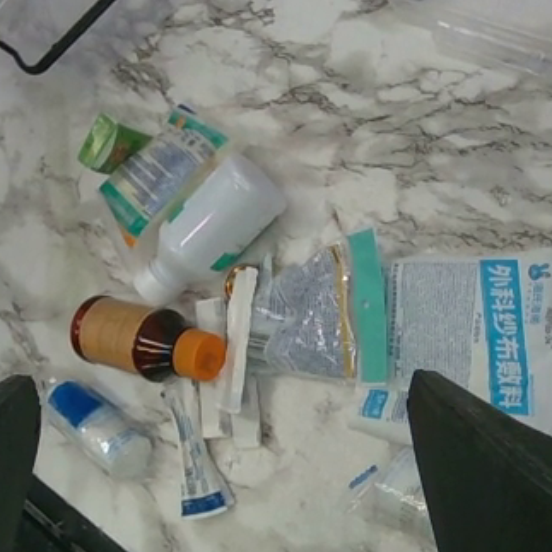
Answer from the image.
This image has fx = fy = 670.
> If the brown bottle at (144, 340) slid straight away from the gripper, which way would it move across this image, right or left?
left
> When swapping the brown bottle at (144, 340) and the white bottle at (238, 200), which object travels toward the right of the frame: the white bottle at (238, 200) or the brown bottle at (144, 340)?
the brown bottle
